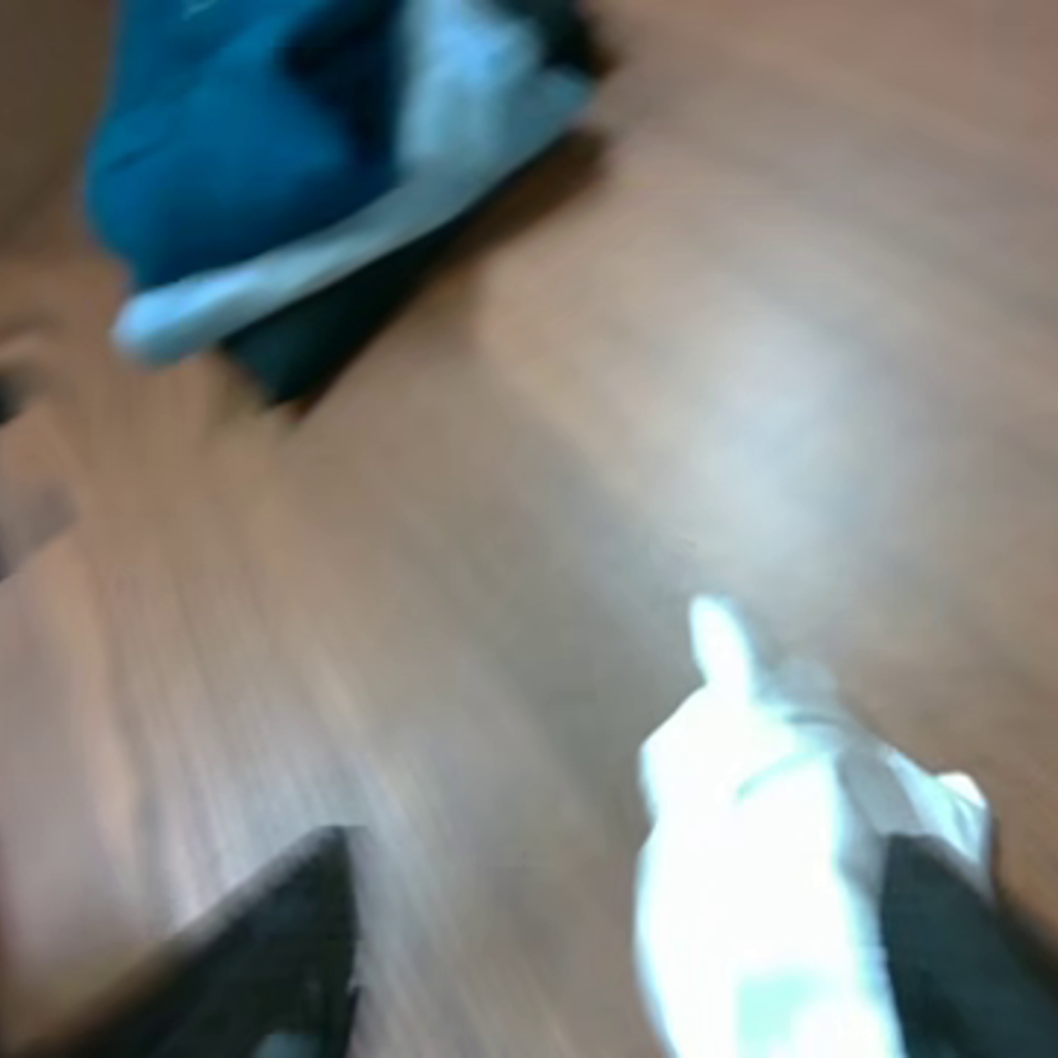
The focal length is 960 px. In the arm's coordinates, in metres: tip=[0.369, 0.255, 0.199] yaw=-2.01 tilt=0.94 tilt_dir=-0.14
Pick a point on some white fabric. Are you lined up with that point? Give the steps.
White fabric: at (783, 794)
Spot straight below the gripper: (920, 945)
Gap right in the picture ≈ -0.029 m
Gap up in the picture ≈ 0.038 m
Picture right, in the arm's axes = (cos(yaw), sin(yaw)) = (cos(-2.01), sin(-2.01)) = (-0.425, -0.905)
Picture up, in the arm's axes = (-sin(yaw), cos(yaw)) = (0.905, -0.425)
Move = gap right * picture right + gap up * picture up = -0.029 * (-0.425, -0.905) + 0.038 * (0.905, -0.425) = (0.047, 0.010) m
Goal = tip + move = (0.369, 0.255) + (0.047, 0.010) = (0.416, 0.265) m
Distance to move = sqrt(0.047^2 + 0.010^2) = 0.048 m
Lined up (within 0.02 m)? 0.048 >= 0.02, so no
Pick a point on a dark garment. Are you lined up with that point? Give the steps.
Dark garment: at (242, 157)
Spot straight below the gripper: (920, 945)
Gap right in the picture ≈ -0.242 m
Gap up in the picture ≈ 0.317 m
Picture right, in the arm's axes = (cos(yaw), sin(yaw)) = (cos(-2.01), sin(-2.01)) = (-0.425, -0.905)
Picture up, in the arm's axes = (-sin(yaw), cos(yaw)) = (0.905, -0.425)
Move = gap right * picture right + gap up * picture up = -0.242 * (-0.425, -0.905) + 0.317 * (0.905, -0.425) = (0.390, 0.084) m
Goal = tip + move = (0.369, 0.255) + (0.390, 0.084) = (0.759, 0.339) m
Distance to move = sqrt(0.390^2 + 0.084^2) = 0.399 m
Lined up (within 0.02 m)? 0.399 >= 0.02, so no
